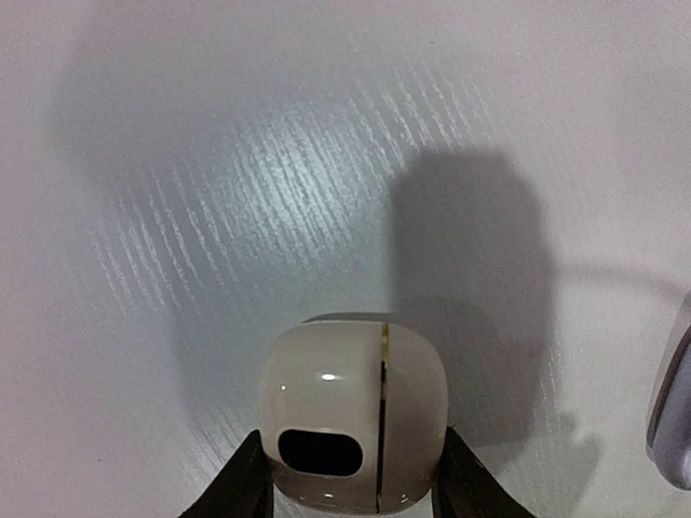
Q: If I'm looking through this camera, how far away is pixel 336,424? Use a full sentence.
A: In camera coordinates, pixel 336,424 has a depth of 0.075 m.
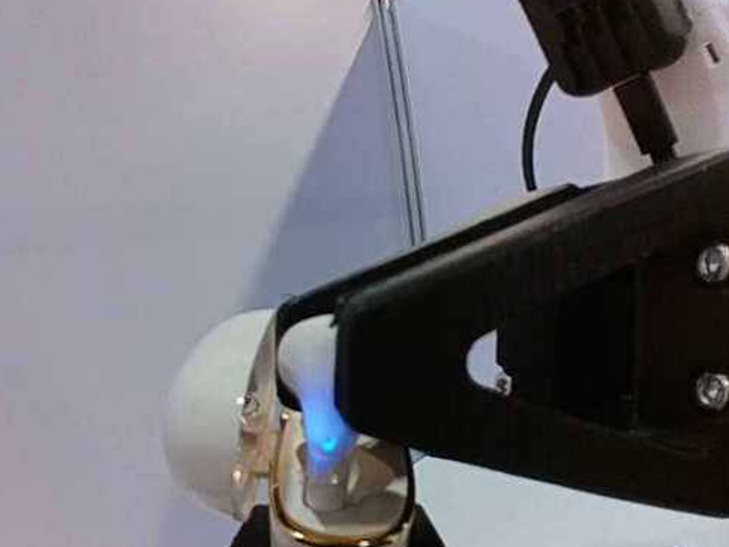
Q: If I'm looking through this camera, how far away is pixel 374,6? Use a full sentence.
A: In camera coordinates, pixel 374,6 has a depth of 0.935 m.
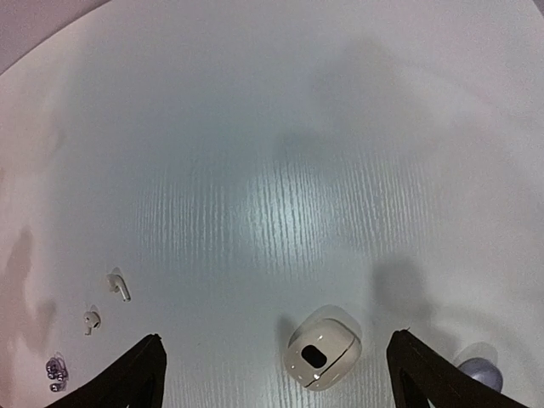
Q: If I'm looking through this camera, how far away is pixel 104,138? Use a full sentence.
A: In camera coordinates, pixel 104,138 has a depth of 0.281 m.
